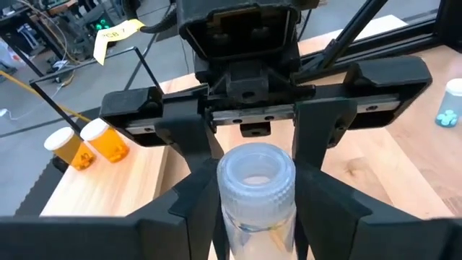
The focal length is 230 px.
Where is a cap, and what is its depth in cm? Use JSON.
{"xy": [254, 219], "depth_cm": 9.3}
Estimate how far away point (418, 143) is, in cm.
30.6
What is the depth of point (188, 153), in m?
0.13
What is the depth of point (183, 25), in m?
0.09
